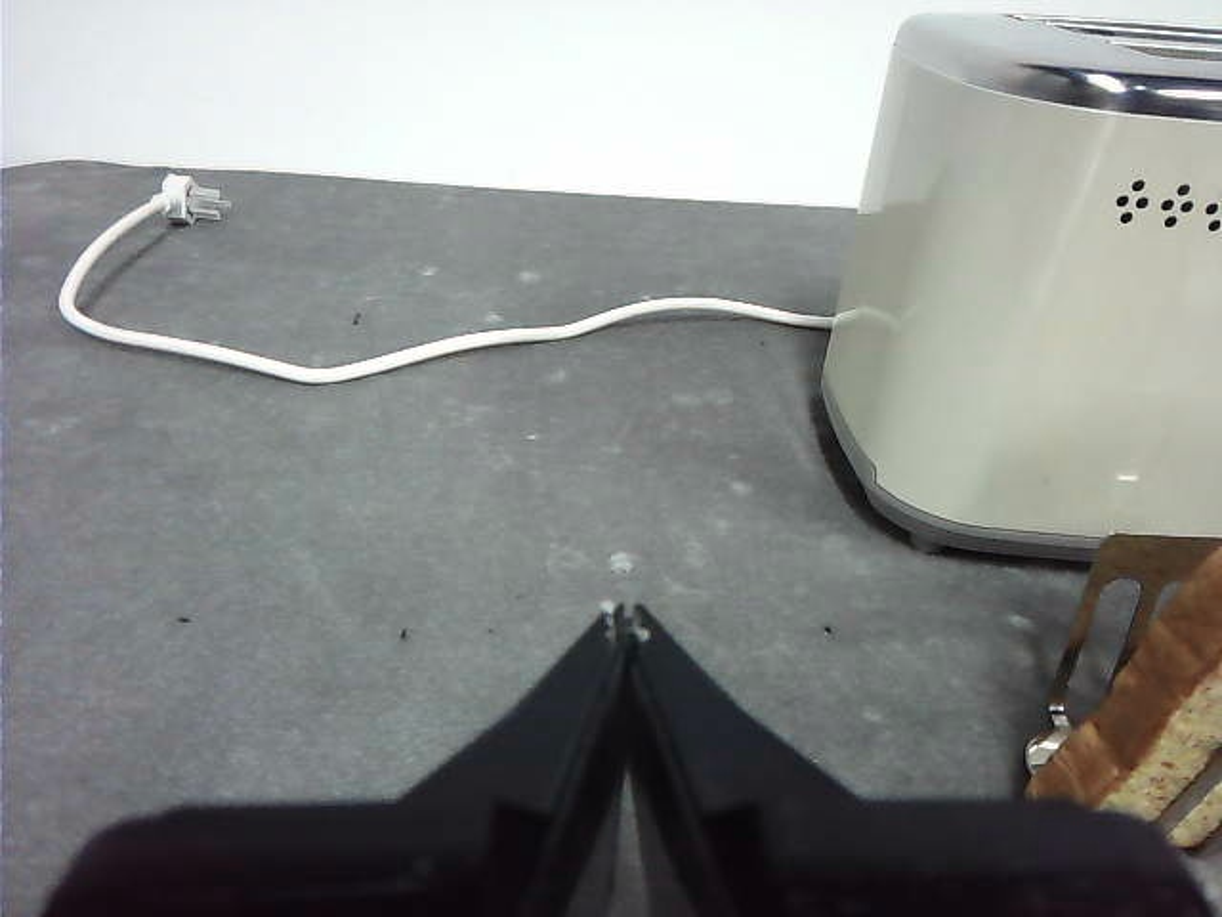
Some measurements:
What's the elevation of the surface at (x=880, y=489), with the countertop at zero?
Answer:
Around 23 millimetres
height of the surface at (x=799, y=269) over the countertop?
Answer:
Around 0 millimetres
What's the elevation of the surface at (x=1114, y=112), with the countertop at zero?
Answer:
Around 171 millimetres
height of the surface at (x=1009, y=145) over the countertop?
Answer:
Around 158 millimetres
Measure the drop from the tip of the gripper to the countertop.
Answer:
Around 121 millimetres
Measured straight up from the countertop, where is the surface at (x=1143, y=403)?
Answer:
Around 82 millimetres
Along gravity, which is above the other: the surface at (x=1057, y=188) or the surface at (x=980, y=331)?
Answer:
The surface at (x=1057, y=188)
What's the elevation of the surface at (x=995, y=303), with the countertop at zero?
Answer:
Around 110 millimetres
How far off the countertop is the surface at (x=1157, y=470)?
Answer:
Around 56 millimetres
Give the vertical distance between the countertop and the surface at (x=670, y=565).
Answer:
Around 0 millimetres
